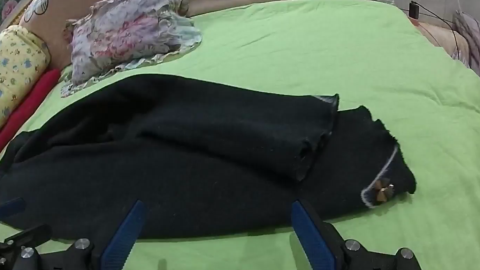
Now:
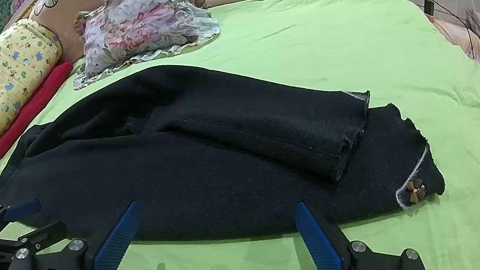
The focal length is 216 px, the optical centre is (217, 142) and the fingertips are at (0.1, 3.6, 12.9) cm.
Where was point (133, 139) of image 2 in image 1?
[114, 145]
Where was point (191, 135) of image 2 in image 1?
[165, 140]
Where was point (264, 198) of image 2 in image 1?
[228, 198]
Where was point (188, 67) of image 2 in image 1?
[167, 75]
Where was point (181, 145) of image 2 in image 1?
[155, 150]
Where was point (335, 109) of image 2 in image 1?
[303, 113]
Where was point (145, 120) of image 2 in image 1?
[125, 127]
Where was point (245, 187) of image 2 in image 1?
[211, 189]
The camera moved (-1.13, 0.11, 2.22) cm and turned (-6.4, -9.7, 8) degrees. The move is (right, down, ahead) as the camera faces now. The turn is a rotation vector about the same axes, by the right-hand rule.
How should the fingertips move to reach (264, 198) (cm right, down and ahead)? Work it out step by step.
In image 1: (228, 198)
Lens distortion: too large to triangulate
Depth by eye: about 14.5 cm
Right of the camera: about 3.3 cm
Down from the camera: about 3.9 cm
From the fingertips = (right, down, depth) - fingertips = (3.3, 3.9, 14.5) - (0.1, 3.6, 12.9) = (3.2, 0.3, 1.6) cm
Between the fingers? maybe
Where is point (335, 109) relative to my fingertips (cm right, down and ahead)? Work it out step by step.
In image 1: (303, 113)
Lens distortion: too large to triangulate
Depth by eye: about 16.8 cm
Right of the camera: about 10.5 cm
Down from the camera: about -2.9 cm
From the fingertips = (right, down, depth) - fingertips = (10.5, -2.9, 16.8) - (0.1, 3.6, 12.9) = (10.4, -6.5, 3.9) cm
Between the fingers? no
